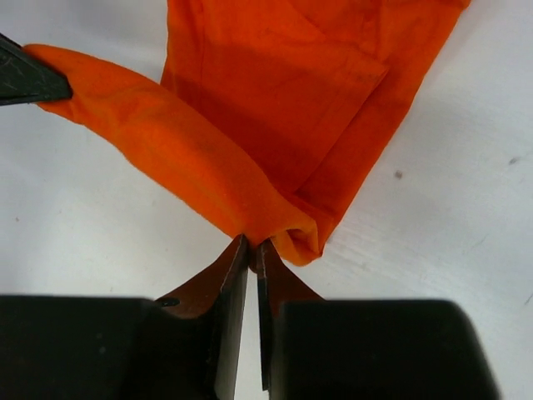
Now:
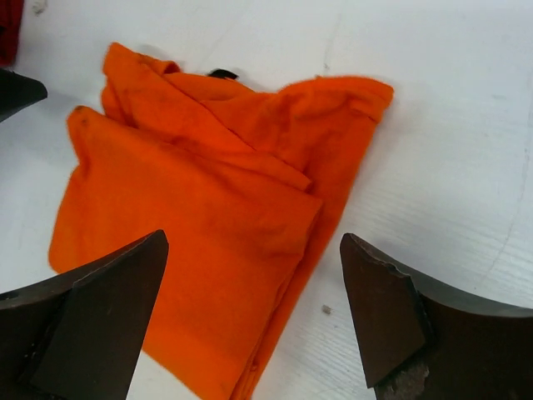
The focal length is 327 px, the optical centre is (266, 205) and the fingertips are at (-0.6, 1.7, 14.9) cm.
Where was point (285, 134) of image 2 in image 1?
[368, 23]
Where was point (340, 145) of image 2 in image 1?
[424, 32]
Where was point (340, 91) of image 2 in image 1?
out of view
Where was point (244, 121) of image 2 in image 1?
[326, 9]
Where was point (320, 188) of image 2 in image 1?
[397, 75]
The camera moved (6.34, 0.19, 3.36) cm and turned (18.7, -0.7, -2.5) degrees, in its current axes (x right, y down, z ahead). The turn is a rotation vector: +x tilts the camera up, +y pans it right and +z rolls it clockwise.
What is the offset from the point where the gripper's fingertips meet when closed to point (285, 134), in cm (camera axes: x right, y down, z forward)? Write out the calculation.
In image 1: (368, 23)
Lens distortion: small
Without the rotation = (368, 23) rotated by (-18.7, 0.7, 2.5) degrees = (366, 149)
Parallax in x = 366 − 285 = 81 px
Pixels from centre = 366 − 266 = 100 px
Depth = (focal length × move right − pixels from centre × move ahead) / parallax = (327 × 6.34 − 100 × 3.36) / 81 = (2073.18 − 336) / 81 = 1737.18 / 81 = 21.4 cm
Right of the camera = (x − centre x) × depth / focal length = (285 − 266) × 21.4 / 327 = 1.2 cm
Down from the camera = (y − centre y) × depth / focal length = (134 − 205) × 21.4 / 327 = -4.6 cm
Offset = (right, down, depth) − fingertips = (1.2, -4.6, 21.4) − (-0.6, 1.7, 14.9) = (1.8, -6.3, 6.5) cm
Is that point where the fingertips would close? no
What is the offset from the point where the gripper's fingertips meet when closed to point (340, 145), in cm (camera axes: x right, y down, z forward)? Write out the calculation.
In image 1: (424, 32)
Lens distortion: small
Without the rotation = (424, 32) rotated by (-18.7, 0.7, 2.5) degrees = (417, 158)
Parallax in x = 417 − 340 = 77 px
Pixels from centre = 417 − 266 = 151 px
Depth = (focal length × move right − pixels from centre × move ahead) / parallax = (327 × 6.34 − 151 × 3.36) / 77 = (2073.18 − 507.36) / 77 = 1565.82 / 77 = 20.3 cm
Right of the camera = (x − centre x) × depth / focal length = (340 − 266) × 20.3 / 327 = 4.6 cm
Down from the camera = (y − centre y) × depth / focal length = (145 − 205) × 20.3 / 327 = -3.7 cm
Offset = (right, down, depth) − fingertips = (4.6, -3.7, 20.3) − (-0.6, 1.7, 14.9) = (5.2, -5.4, 5.4) cm
Is that point where the fingertips would close? no
